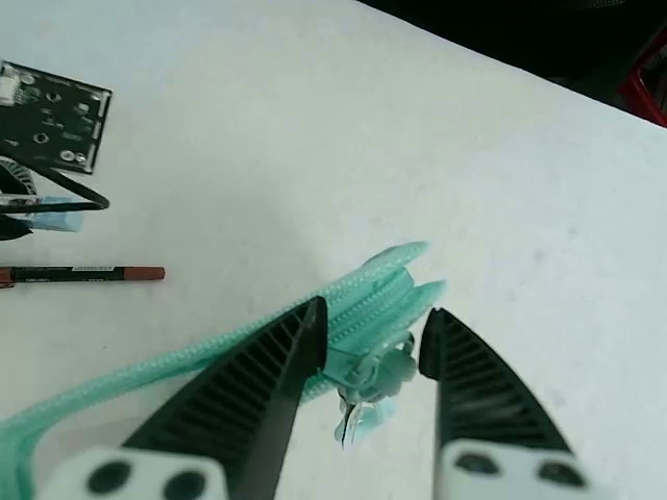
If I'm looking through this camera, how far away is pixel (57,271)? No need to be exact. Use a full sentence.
From the lens, pixel (57,271) is about 291 millimetres away.
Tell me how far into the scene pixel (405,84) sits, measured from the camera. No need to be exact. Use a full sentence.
Looking through the camera, pixel (405,84) is about 331 millimetres away.
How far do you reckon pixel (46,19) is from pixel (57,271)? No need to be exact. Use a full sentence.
The distance from pixel (46,19) to pixel (57,271) is 178 millimetres.
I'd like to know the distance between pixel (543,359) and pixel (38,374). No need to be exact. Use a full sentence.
The direct distance between pixel (543,359) and pixel (38,374) works out to 318 millimetres.
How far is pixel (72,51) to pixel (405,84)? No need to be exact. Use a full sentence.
The actual distance between pixel (72,51) and pixel (405,84) is close to 229 millimetres.
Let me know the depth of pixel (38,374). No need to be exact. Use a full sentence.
Relative to the camera, pixel (38,374) sits at a depth of 287 millimetres.
